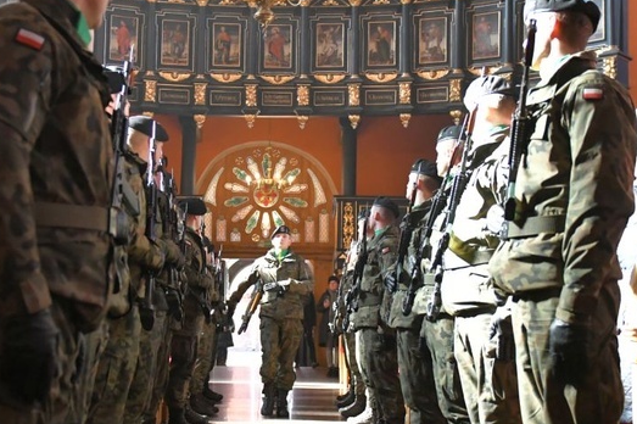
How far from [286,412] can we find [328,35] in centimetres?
800

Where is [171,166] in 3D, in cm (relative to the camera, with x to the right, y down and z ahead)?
(-281, -87, 1703)

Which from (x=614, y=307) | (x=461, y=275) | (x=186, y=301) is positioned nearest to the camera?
(x=614, y=307)

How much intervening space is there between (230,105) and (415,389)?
10376 millimetres

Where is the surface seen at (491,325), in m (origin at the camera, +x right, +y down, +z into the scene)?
(0.66, 0.44, 3.47)

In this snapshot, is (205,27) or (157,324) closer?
(157,324)

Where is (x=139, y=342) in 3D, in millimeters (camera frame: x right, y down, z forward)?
(-824, 603, 4106)

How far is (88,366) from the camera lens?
235cm

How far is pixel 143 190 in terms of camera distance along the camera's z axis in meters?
4.27

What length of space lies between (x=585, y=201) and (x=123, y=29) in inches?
505

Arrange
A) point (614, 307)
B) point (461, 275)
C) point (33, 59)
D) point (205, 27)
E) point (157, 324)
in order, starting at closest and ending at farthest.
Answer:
point (33, 59), point (614, 307), point (461, 275), point (157, 324), point (205, 27)

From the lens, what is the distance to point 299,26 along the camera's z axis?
49.7 feet

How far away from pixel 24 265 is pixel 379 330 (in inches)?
204

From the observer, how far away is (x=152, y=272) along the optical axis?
169 inches

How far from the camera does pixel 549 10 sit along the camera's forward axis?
10.5 ft

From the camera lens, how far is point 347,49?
49.4ft

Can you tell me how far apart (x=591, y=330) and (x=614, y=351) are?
0.21 m

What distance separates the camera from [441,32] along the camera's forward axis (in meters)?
14.6

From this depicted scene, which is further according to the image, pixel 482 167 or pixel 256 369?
pixel 256 369

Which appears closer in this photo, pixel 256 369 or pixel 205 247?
pixel 205 247

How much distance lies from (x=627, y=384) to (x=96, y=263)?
8.18 ft

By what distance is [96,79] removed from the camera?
2265mm

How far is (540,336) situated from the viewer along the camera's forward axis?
2866 mm
